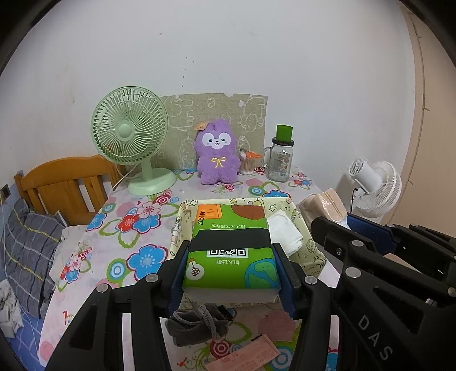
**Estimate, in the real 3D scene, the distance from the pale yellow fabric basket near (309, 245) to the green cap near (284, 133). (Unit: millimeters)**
385 millimeters.

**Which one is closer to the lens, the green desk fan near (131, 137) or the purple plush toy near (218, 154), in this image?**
The green desk fan.

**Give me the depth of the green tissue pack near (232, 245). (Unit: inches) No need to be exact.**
4 inches.

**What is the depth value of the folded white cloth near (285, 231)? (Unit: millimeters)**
255 millimeters.

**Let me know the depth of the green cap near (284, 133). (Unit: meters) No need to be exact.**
0.49 meters.

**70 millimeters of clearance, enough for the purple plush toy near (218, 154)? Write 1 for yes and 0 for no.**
0

